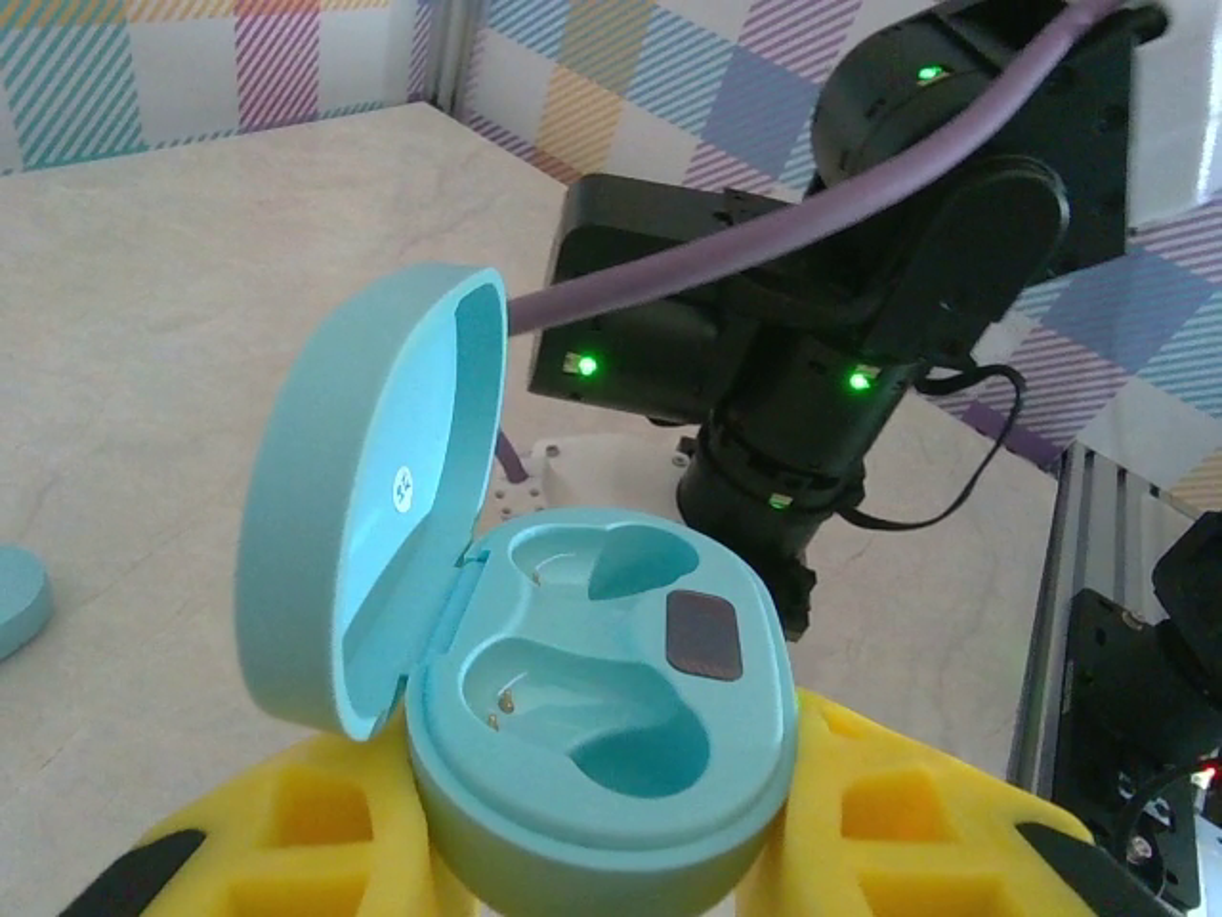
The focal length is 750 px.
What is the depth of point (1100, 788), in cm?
38.6
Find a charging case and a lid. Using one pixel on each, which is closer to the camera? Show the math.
Charging case: at (583, 663), depth ≈ 7.9 cm
Lid: at (363, 386), depth ≈ 5.7 cm
Depths: 5.7 < 7.9
Closer: lid
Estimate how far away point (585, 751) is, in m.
0.07
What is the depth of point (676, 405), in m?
0.24
